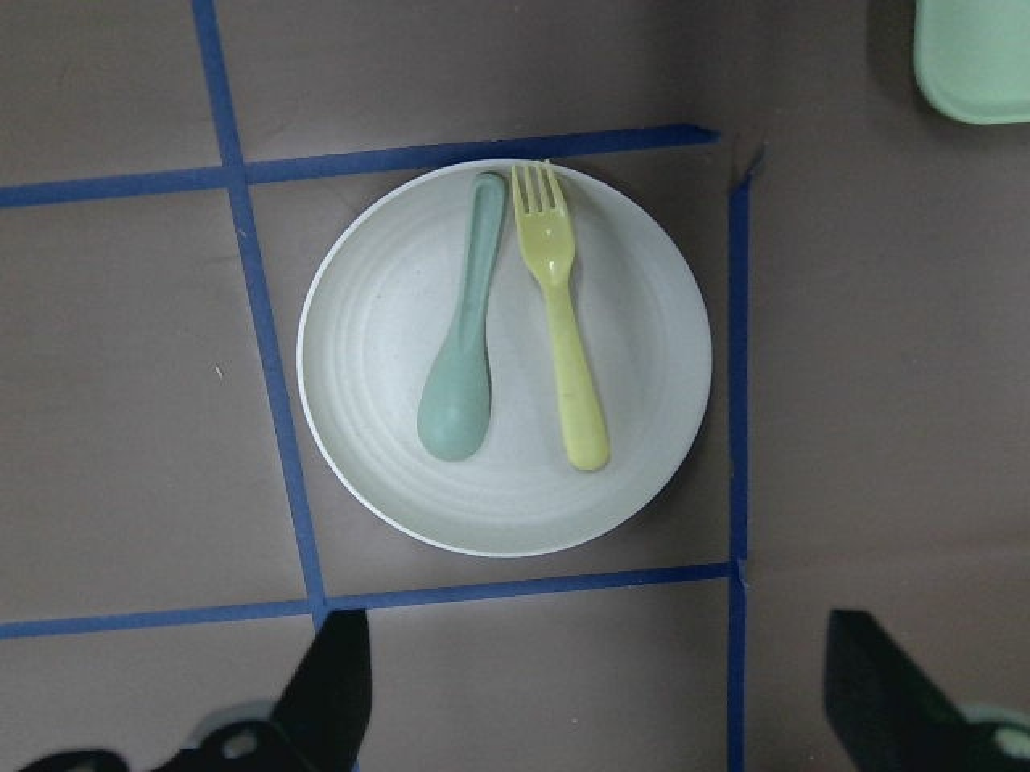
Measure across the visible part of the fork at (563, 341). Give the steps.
Physical size ≈ 15.7 cm
Opposite edges: (533, 164), (585, 470)
Apparent size = √((585 − 533)² + (470 − 164)²) = 310 px
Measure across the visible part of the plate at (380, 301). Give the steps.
Physical size ≈ 20.8 cm
Opposite edges: (503, 160), (503, 555)
Apparent size = 555 − 160 = 395 px
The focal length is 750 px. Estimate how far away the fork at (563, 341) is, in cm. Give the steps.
Depth = focal length × physical size / apparent size = 750 × 15.7 / 310 = 38.0 cm
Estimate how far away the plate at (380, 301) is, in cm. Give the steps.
Depth = focal length × physical size / apparent size = 750 × 20.8 / 395 = 39.5 cm
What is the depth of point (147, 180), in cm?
35.6
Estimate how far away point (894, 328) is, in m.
0.392
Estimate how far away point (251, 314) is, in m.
0.379
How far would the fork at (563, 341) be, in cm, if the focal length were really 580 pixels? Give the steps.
Depth = focal length × physical size / apparent size = 580 × 15.7 / 310 = 29.4 cm
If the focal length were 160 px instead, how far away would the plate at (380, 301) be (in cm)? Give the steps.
Depth = focal length × physical size / apparent size = 160 × 20.8 / 395 = 8.4 cm
